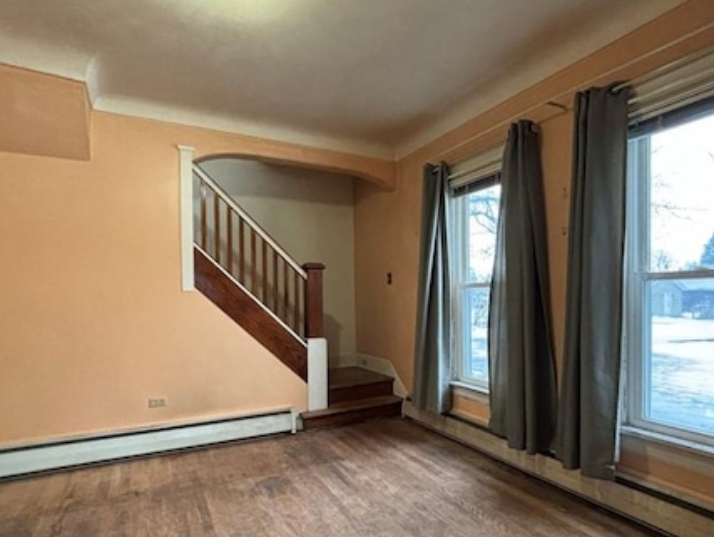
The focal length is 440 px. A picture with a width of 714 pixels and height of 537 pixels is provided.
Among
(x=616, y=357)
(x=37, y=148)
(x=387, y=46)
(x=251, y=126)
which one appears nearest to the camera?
(x=616, y=357)

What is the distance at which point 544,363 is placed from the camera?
2639mm

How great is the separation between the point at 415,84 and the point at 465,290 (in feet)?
5.30

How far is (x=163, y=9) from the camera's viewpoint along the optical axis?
8.14 feet

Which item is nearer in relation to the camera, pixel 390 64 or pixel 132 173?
pixel 390 64

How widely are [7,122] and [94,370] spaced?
172 centimetres

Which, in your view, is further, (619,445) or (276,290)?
(276,290)

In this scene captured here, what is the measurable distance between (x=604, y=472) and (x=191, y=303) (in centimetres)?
314

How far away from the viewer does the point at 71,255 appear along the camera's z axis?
3.35 m

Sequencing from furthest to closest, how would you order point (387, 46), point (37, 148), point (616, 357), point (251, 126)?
point (251, 126) > point (37, 148) > point (387, 46) > point (616, 357)

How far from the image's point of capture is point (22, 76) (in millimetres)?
2943

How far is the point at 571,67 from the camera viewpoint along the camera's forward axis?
2.66m

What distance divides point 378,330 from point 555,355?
244cm

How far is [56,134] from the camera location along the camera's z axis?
10.7 feet

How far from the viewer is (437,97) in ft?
11.3

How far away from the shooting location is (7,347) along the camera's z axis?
3.13m

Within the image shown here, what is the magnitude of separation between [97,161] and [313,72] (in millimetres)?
1734

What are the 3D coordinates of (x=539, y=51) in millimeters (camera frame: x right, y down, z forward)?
(1128, -1304, 2733)

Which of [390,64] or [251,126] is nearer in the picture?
[390,64]

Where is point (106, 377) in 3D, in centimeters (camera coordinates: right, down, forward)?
(-183, 83, 334)

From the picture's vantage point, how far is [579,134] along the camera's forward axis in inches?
95.7

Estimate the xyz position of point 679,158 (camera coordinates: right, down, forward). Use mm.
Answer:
(1615, -538, 2124)

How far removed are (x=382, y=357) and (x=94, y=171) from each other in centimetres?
304
